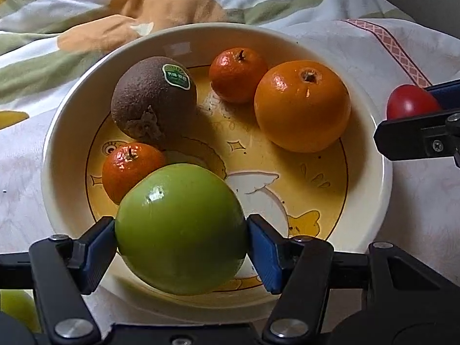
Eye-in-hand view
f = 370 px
Which side of the frame should the arm head for if it wants to avoid the kiwi: left or right?
=> right
Sorting by position in the frame with the highest in the image listed first, which of the green apple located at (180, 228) or the kiwi comes first?
=> the kiwi
A list of the two items meant to run from right to left was accidentally written left to right. Which item heads that mistaken list, the orange located at (302, 100) or the green apple?
=> the green apple
Turn the picture a quarter turn counterclockwise: would the red tomato located at (408, 100) be above or below the kiwi?
=> above
For a vector drawn from the green apple to the orange located at (302, 100) in image coordinates, does its horizontal component point left or right?
=> right
Suppose the image is mirrored top-to-bottom; is the kiwi then positioned higher in it than the green apple?
=> no
